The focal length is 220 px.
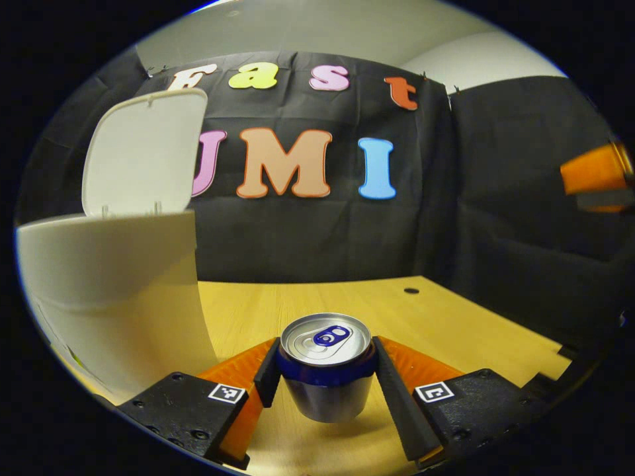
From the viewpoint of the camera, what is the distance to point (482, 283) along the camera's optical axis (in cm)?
69.2

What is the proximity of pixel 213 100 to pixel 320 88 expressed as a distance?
45.7cm

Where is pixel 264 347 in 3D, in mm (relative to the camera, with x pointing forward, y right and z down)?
(119, -36, 83)

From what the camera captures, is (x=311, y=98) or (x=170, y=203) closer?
(x=170, y=203)

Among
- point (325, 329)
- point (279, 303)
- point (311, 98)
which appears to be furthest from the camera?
point (311, 98)

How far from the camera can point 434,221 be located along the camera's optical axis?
0.783 metres

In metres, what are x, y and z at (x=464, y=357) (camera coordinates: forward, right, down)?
(0.260, 0.276, 0.261)

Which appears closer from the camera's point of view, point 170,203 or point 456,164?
point 170,203

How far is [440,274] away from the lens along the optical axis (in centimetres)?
79.6

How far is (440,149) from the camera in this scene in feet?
2.528

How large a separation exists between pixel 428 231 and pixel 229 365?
870mm

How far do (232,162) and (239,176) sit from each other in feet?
0.235

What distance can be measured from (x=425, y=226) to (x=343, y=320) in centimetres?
79.4

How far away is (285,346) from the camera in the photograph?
11.0 centimetres

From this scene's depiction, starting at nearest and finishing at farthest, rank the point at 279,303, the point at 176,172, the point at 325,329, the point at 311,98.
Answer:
the point at 325,329 < the point at 176,172 < the point at 279,303 < the point at 311,98

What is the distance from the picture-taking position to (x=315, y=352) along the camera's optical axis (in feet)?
0.341

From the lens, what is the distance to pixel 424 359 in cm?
8.9

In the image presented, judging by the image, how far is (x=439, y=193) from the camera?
778 mm

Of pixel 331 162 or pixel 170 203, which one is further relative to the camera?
pixel 331 162

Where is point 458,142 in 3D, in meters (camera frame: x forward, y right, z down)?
(0.762, 0.688, -0.545)

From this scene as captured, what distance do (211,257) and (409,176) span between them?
2.852 feet

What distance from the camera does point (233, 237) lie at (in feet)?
2.363

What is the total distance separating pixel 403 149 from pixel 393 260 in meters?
0.540
